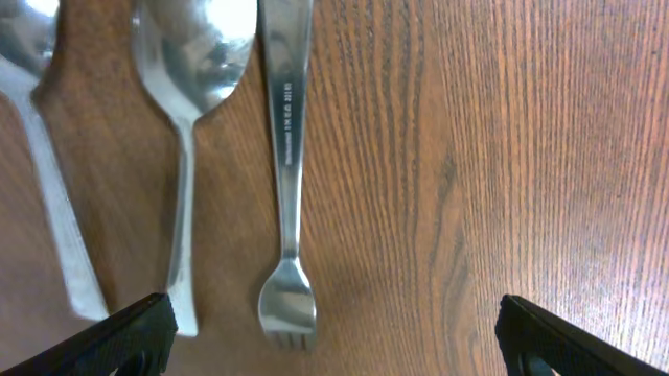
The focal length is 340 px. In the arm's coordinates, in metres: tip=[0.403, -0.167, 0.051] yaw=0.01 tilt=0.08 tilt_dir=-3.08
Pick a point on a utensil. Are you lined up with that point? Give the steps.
Utensil: pixel (33, 57)
Going straight down, the gripper lands at: (343, 210)
Error right in the image ≈ -0.113 m
Error up in the image ≈ 0.062 m
Image right, in the arm's axes = (cos(yaw), sin(yaw)) = (cos(0.01), sin(0.01)) = (1.000, 0.010)
Image up, in the arm's axes = (-sin(yaw), cos(yaw)) = (-0.010, 1.000)
Move = error right × image right + error up × image up = -0.113 × (1.000, 0.010) + 0.062 × (-0.010, 1.000) = (-0.114, 0.061) m
Goal = tip + move = (0.403, -0.167) + (-0.114, 0.061) = (0.289, -0.106) m
Length of the move = √((-0.114)² + 0.061²) = 0.129 m
Lined up (within 0.02 m)? 0.129 ≥ 0.02, so no
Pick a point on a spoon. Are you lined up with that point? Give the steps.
Spoon: pixel (193, 34)
Going straight down, the gripper lands at: (343, 210)
Error right in the image ≈ -0.052 m
Error up in the image ≈ 0.070 m
Image right, in the arm's axes = (cos(yaw), sin(yaw)) = (cos(0.01), sin(0.01)) = (1.000, 0.010)
Image up, in the arm's axes = (-sin(yaw), cos(yaw)) = (-0.010, 1.000)
Move = error right × image right + error up × image up = -0.052 × (1.000, 0.010) + 0.070 × (-0.010, 1.000) = (-0.053, 0.069) m
Goal = tip + move = (0.403, -0.167) + (-0.053, 0.069) = (0.350, -0.098) m
Length of the move = √((-0.053)² + 0.069²) = 0.087 m
Lined up (within 0.02 m)? 0.087 ≥ 0.02, so no
